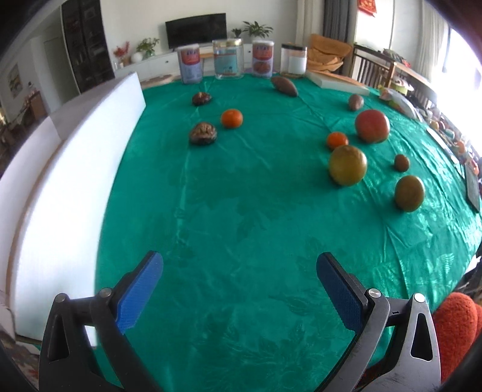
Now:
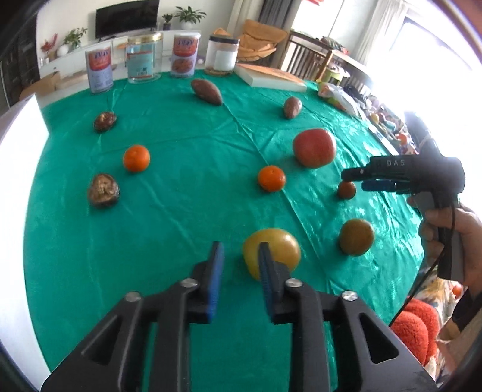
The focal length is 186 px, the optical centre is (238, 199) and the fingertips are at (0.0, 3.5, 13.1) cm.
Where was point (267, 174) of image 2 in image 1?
[333, 136]
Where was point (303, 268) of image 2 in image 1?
[363, 208]
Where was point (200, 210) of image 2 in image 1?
[281, 154]
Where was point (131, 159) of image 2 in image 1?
[228, 117]
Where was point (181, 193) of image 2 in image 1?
[267, 143]
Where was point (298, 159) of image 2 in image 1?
[359, 135]
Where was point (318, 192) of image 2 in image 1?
[377, 161]
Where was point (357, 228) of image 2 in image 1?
[409, 182]
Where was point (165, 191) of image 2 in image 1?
[254, 140]
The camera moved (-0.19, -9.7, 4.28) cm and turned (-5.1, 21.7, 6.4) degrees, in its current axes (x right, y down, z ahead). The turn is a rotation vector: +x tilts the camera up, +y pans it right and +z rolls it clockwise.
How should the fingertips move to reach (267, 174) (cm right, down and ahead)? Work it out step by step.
In image 1: (333, 136)
Lens distortion: too large to triangulate
Estimated depth ~ 22.2 cm
Right of the camera = (x - centre x) * depth / focal length = (267 - 238) * 22.2 / 186 = 3.5 cm
Down from the camera = (y - centre y) * depth / focal length = (174 - 199) * 22.2 / 186 = -3.0 cm
From the fingertips = (right, down, depth) - fingertips = (3.5, -3.0, 22.2) - (0.0, 3.5, 13.1) = (3.5, -6.5, 9.1) cm
Between the fingers? no
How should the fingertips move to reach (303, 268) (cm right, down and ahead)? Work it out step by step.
In image 1: (363, 208)
Lens distortion: too large to triangulate
Estimated depth ~ 18.7 cm
Right of the camera ~ 7.1 cm
Down from the camera ~ 7.7 cm
From the fingertips = (right, down, depth) - fingertips = (7.1, 7.7, 18.7) - (0.0, 3.5, 13.1) = (7.1, 4.2, 5.6) cm
Between the fingers? no
